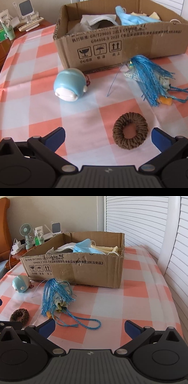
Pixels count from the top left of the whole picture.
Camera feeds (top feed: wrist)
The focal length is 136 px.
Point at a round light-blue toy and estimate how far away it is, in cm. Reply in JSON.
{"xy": [69, 87], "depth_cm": 17.0}
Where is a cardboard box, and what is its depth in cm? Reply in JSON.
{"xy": [128, 47], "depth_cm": 21.0}
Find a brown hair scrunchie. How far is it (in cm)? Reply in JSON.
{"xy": [129, 130], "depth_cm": 16.8}
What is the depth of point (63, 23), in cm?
26.3
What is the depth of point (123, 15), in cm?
23.6
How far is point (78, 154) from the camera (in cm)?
15.3
